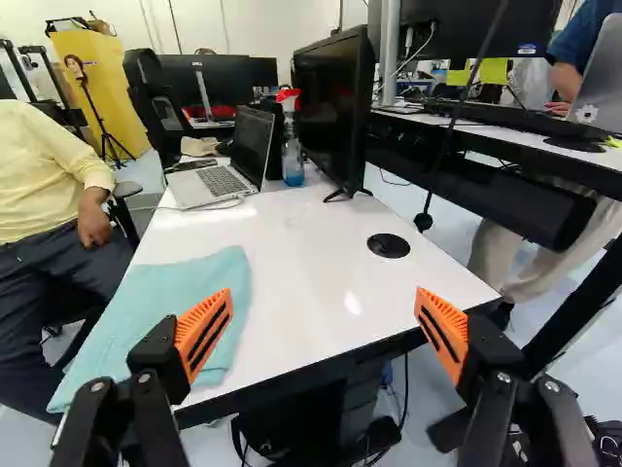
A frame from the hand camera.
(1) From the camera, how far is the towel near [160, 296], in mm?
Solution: Close to 362 millimetres.
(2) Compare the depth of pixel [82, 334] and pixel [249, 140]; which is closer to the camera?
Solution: Should be pixel [249, 140].
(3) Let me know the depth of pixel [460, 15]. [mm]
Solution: Depth: 577 millimetres.
